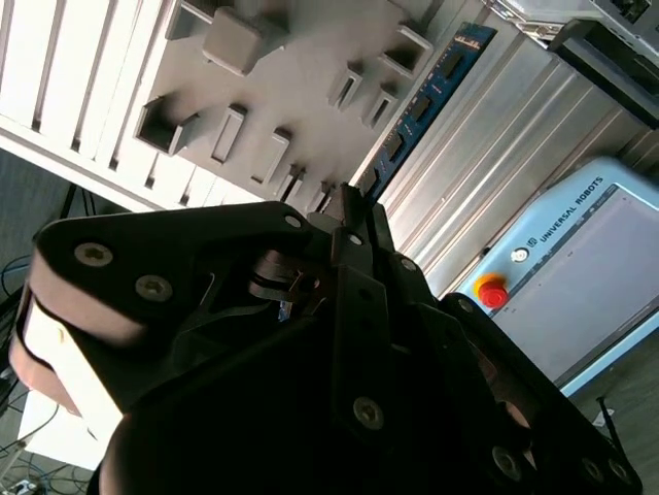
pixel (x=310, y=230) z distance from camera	12.4 cm
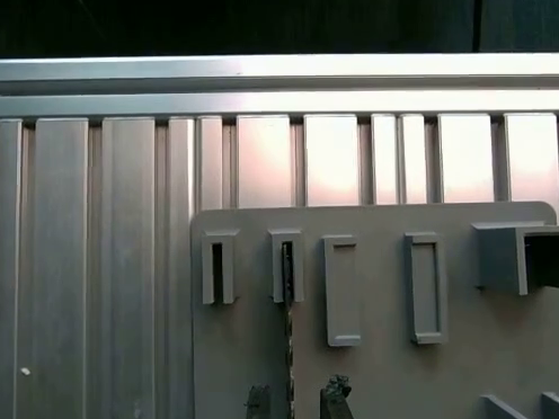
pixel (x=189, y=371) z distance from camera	25.2 cm
